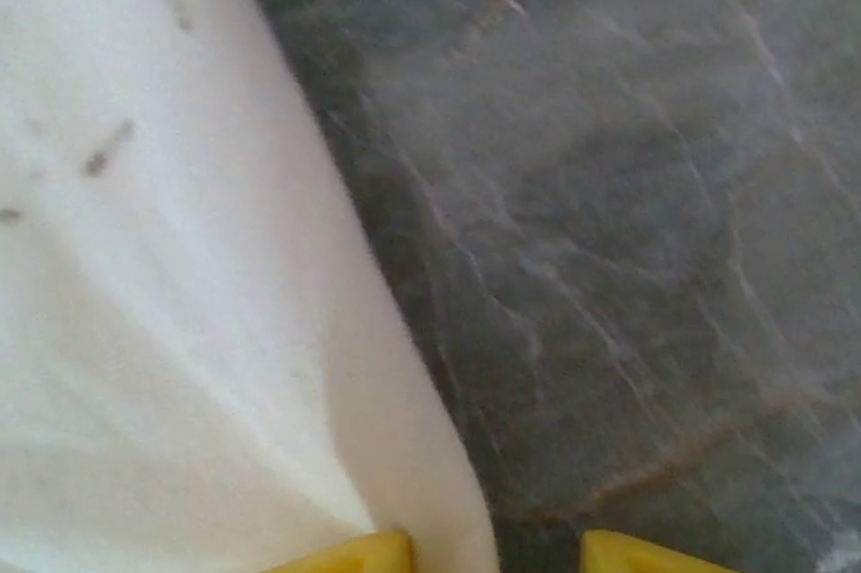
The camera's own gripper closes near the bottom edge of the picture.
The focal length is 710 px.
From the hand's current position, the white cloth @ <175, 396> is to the left.
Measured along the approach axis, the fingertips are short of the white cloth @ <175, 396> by 1.6 centimetres.
